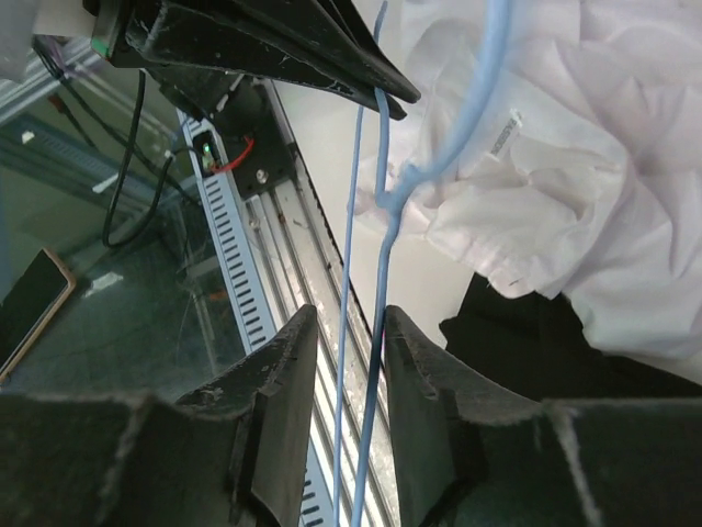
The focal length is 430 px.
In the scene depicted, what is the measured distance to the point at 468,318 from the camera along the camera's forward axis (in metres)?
0.377

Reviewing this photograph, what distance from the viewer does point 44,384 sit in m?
0.525

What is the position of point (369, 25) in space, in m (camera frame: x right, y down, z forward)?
(0.017, -0.277, 0.497)

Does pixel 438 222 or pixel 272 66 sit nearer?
pixel 272 66

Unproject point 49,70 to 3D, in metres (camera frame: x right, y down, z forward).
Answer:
(-0.459, -0.290, 0.640)

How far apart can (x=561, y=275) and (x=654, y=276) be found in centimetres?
7.5

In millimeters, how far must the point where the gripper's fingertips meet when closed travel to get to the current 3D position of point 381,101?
103

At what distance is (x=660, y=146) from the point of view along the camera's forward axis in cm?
35.1

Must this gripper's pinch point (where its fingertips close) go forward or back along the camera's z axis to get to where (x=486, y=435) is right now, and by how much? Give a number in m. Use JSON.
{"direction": "back", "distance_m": 0.109}

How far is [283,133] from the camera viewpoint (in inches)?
19.55

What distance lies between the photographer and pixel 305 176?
477 mm

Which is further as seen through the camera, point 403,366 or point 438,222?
point 438,222

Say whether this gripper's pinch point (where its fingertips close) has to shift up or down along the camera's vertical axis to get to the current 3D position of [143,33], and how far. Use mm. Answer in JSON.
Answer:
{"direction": "up", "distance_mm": 93}

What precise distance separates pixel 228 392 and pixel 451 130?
12.73 inches

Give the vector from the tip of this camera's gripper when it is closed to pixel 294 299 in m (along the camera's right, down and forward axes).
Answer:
(-0.061, 0.021, 0.300)

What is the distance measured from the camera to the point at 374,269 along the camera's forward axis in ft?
1.412

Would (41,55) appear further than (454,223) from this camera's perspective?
Yes

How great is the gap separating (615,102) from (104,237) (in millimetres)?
577

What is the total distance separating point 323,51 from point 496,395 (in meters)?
0.153

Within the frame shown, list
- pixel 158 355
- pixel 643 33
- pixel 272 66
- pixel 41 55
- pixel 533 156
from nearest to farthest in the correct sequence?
pixel 272 66
pixel 533 156
pixel 643 33
pixel 158 355
pixel 41 55

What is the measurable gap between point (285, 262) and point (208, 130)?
0.208m

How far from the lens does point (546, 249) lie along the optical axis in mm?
327

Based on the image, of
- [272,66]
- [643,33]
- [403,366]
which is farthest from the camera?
[643,33]

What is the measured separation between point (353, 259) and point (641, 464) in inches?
16.14

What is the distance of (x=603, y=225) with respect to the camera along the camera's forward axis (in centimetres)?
29.7

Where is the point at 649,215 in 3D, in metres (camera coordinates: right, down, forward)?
(0.223, -0.036, 0.320)

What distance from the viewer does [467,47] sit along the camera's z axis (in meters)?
0.322
